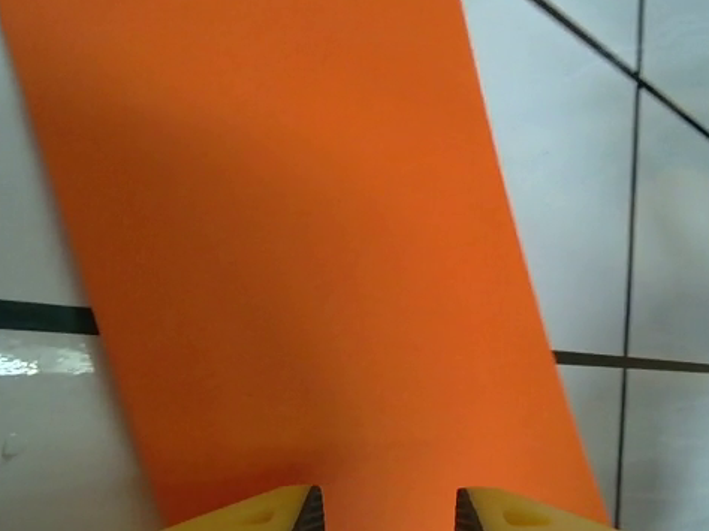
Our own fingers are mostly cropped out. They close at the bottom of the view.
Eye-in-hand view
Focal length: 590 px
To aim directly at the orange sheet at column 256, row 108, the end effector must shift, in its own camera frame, up.
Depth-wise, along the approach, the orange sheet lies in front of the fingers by 41 mm.
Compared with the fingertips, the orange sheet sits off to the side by 24 mm left.
